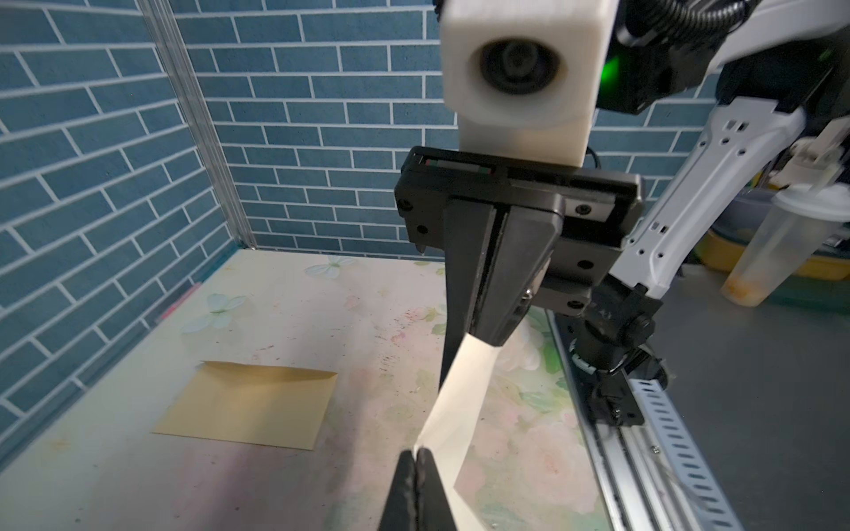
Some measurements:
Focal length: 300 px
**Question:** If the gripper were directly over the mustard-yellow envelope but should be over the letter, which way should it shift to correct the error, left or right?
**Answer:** right

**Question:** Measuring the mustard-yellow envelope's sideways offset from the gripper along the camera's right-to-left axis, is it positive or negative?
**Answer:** positive

